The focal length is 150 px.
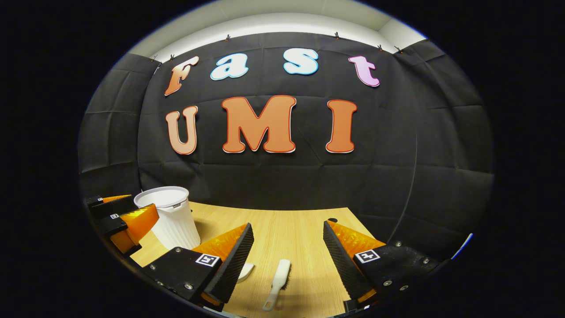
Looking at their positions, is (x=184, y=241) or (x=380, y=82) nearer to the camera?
(x=184, y=241)

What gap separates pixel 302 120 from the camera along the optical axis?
633mm

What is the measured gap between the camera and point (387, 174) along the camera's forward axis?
662mm

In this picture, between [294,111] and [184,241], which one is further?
[294,111]

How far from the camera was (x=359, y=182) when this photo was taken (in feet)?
2.321

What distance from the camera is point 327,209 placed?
2.418ft

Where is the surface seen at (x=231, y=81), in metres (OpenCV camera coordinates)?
(-0.267, -0.469, 0.580)

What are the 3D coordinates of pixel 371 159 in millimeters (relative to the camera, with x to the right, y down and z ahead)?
(499, -19, 685)

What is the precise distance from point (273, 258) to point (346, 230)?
1.324 feet

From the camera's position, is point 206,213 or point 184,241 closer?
point 184,241

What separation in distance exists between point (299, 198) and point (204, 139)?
0.599m

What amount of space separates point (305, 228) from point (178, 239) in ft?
1.697

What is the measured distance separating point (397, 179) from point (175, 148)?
1.321 m

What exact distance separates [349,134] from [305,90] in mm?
334

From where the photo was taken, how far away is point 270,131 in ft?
2.064

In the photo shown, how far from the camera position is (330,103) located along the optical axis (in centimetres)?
62.2

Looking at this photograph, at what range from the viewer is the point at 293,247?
1.424ft

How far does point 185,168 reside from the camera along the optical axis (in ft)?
2.138

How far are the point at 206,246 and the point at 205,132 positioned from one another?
674 millimetres

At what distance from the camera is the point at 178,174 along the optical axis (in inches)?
25.70

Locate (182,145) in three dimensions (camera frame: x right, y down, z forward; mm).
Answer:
(-540, -104, 619)
